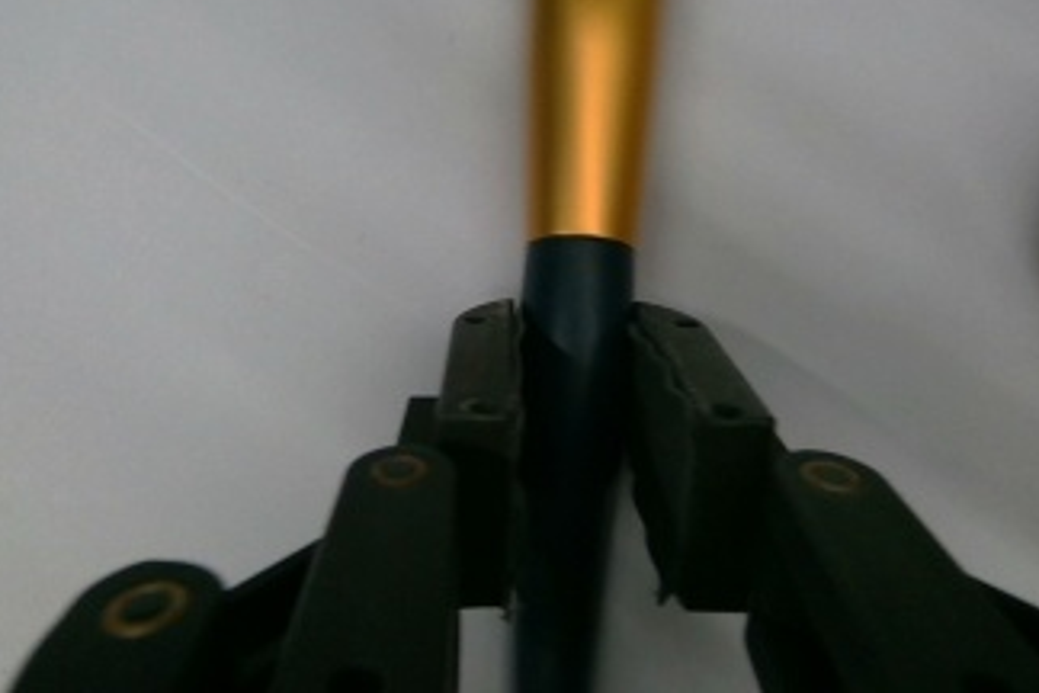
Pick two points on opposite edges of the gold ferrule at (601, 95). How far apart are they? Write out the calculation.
Actual size ≈ 1.5 cm
Opposite edges: (533, 91), (648, 98)
Size in the image = √((648 - 533)² + (98 - 91)²) = 115 px
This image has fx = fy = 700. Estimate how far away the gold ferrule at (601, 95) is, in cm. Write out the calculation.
Distance = focal length × actual size / size in the image = 700 × 1.5 / 115 = 9.1 cm
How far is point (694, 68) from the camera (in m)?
0.121
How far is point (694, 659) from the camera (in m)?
0.105
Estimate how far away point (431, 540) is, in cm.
5.8
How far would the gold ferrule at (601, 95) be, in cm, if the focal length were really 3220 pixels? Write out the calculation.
Distance = focal length × actual size / size in the image = 3220 × 1.5 / 115 = 42.0 cm
